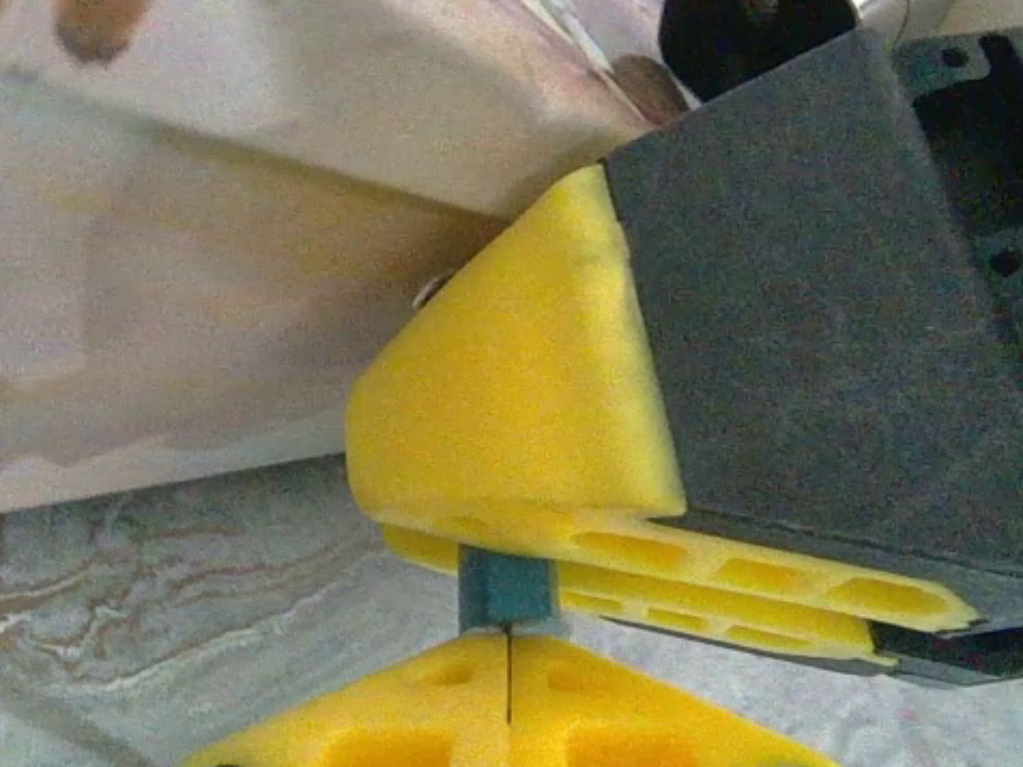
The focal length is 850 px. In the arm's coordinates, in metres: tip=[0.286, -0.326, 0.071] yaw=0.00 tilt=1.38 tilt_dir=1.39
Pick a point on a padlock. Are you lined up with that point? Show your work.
Padlock: at (508, 587)
Where the gripper would land, going straight down: (508, 683)
Gap right in the image ≈ -0.004 m
Gap up in the image ≈ 0.008 m
Image right, in the arm's axes = (cos(yaw), sin(yaw)) = (cos(0.00), sin(0.00)) = (1.000, 0.000)
Image up, in the arm's axes = (-sin(yaw), cos(yaw)) = (0.000, 1.000)
Move = gap right * image right + gap up * image up = -0.004 * (1.000, 0.000) + 0.008 * (0.000, 1.000) = (-0.004, 0.008) m
Target = tip + move = (0.286, -0.326) + (-0.004, 0.008) = (0.282, -0.318) m
Distance to move = sqrt((-0.004)^2 + 0.008^2) = 0.009 m
Lined up (within 0.02 m)? 0.009 < 0.02, so yes
